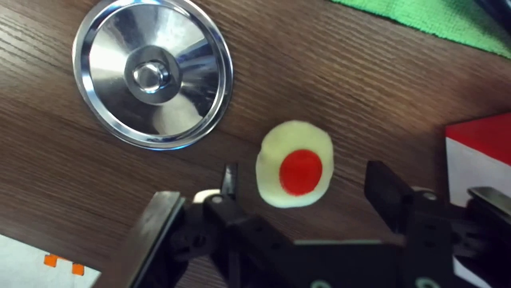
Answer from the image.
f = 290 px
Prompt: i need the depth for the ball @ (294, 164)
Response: 7.0 inches from the camera.

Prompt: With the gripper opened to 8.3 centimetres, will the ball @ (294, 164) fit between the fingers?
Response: yes

